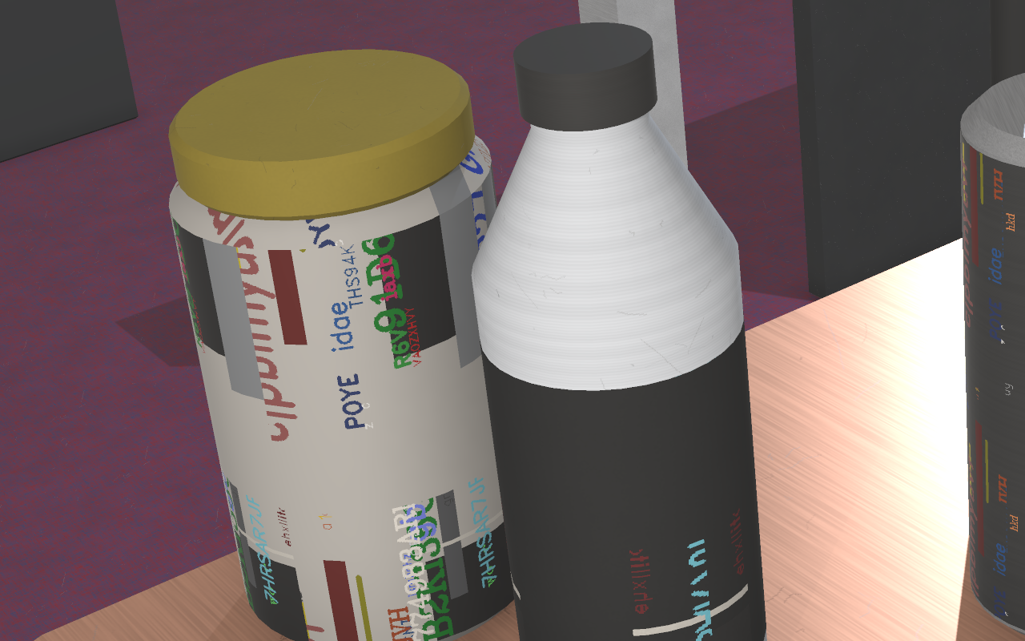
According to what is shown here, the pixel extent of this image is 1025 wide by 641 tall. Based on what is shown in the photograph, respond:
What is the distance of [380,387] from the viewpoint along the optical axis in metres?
0.543

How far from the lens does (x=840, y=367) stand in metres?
0.691

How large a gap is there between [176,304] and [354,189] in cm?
245.5

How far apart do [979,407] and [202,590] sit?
0.218m

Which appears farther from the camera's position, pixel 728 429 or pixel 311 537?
pixel 311 537

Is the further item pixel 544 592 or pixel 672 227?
pixel 544 592

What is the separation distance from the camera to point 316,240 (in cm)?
52.5

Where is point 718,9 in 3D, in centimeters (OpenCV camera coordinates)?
(33.4, -50.4, 369.0)

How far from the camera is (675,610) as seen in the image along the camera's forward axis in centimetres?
52.0

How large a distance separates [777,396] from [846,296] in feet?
0.217

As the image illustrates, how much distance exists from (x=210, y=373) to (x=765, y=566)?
15.6 centimetres

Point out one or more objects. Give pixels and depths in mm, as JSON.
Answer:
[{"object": "bottle", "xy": [616, 364], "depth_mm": 489}]

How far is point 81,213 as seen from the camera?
10.638 feet

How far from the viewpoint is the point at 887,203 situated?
275.1cm

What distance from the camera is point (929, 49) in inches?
106.39

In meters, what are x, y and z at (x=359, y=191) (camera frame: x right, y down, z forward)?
(-0.035, -0.030, 0.523)

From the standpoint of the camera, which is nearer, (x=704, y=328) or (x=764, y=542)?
(x=704, y=328)

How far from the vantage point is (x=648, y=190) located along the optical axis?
1.597ft
